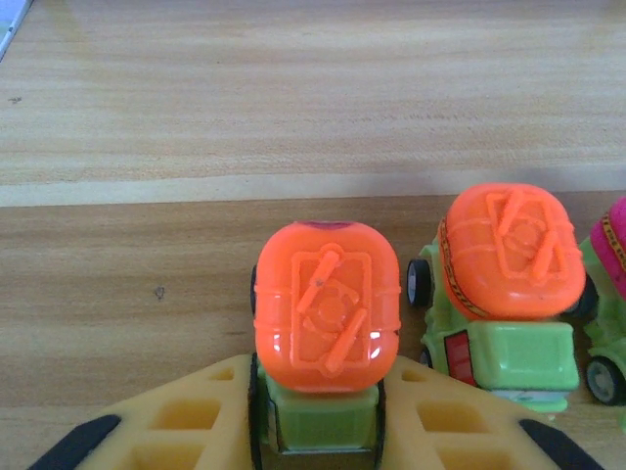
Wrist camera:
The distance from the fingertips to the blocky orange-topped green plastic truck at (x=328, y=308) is 0.037 m.
